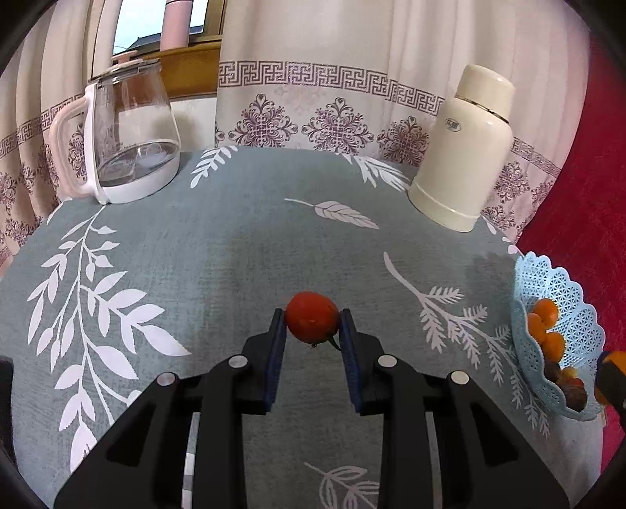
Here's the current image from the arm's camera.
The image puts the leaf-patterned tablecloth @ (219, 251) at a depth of 21 cm.
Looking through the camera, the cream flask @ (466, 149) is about 24 cm away.
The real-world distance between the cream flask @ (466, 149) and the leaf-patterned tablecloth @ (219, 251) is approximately 32 cm.
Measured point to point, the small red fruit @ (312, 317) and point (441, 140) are 30 cm apart.
